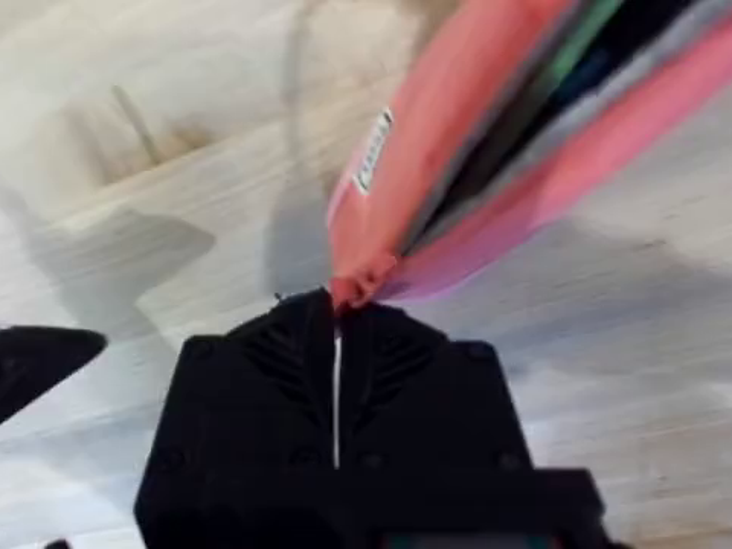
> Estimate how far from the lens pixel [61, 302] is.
Approximately 33.9 cm.
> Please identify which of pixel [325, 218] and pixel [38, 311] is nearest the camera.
Pixel [325, 218] is nearer the lens.
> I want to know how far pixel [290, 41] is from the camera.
Looks like 26.5 cm.
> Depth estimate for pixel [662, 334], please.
Its depth is about 29.8 cm.
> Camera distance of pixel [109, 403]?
It's 36.4 cm away.
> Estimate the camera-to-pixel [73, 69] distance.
The depth is 28.3 cm.
